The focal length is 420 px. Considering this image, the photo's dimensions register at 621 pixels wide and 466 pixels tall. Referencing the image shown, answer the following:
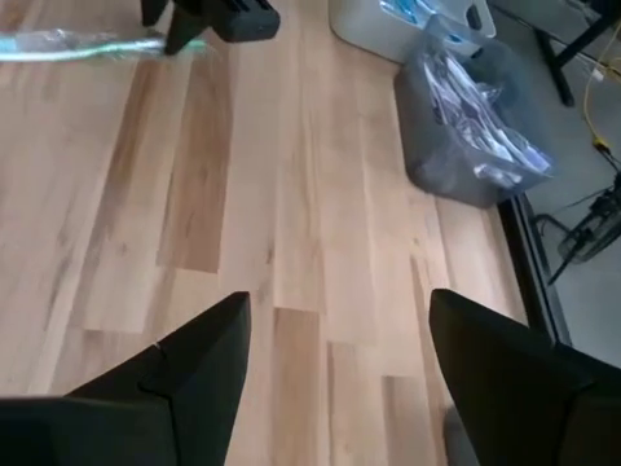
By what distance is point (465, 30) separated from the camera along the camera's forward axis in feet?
1.644

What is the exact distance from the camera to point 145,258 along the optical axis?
290 millimetres

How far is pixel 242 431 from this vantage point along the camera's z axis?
0.877 feet

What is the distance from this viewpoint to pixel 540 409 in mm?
65

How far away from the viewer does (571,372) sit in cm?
6.4

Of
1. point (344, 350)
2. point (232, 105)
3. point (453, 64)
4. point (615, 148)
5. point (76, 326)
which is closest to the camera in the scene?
point (76, 326)

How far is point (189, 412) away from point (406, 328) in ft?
1.045

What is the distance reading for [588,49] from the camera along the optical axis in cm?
334.6

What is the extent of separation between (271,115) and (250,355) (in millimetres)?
226

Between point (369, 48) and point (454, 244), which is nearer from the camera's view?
point (454, 244)

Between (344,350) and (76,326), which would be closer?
(76,326)

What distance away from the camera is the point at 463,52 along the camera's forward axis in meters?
0.517

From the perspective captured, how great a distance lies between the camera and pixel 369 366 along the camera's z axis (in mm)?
328

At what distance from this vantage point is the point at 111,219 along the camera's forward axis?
0.291 meters

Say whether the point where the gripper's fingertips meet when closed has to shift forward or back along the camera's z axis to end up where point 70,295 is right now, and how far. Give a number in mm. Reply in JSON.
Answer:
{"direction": "forward", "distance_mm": 150}

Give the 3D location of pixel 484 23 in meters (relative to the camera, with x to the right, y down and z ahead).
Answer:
(0.222, -0.267, 0.533)

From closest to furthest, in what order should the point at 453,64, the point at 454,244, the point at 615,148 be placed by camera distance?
the point at 454,244 < the point at 453,64 < the point at 615,148

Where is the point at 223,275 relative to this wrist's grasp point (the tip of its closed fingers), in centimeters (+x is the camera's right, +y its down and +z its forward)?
(-7.5, 1.2, 20.0)

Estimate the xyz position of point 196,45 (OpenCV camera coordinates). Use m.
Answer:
(-0.109, -0.179, 0.399)

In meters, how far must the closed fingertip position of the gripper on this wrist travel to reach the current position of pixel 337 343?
0.226

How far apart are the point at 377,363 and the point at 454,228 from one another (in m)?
0.185

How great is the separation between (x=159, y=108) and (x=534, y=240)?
1.404 ft

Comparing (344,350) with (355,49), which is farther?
(355,49)

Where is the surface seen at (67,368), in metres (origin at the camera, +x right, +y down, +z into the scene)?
(-0.141, 0.079, 0.242)

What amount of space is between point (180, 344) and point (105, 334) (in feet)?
0.709

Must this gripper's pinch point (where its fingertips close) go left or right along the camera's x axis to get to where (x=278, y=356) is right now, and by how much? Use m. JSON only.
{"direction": "left", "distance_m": 0.033}

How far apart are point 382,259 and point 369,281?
0.095 ft
